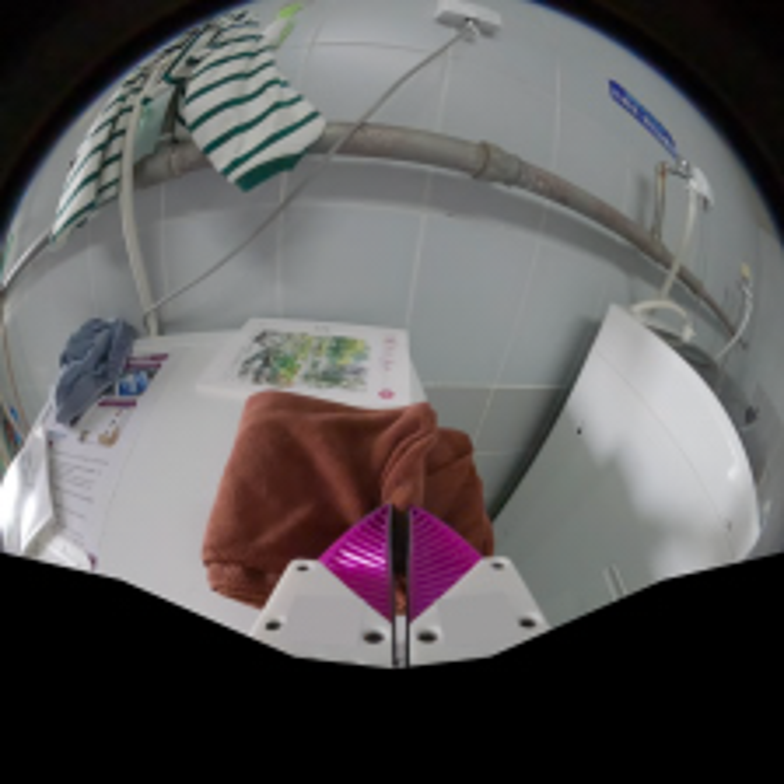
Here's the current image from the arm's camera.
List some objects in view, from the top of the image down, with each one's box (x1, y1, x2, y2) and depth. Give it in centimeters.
gray pipe: [4, 122, 735, 332], 26.7 cm
white illustrated book: [200, 318, 413, 410], 34.9 cm

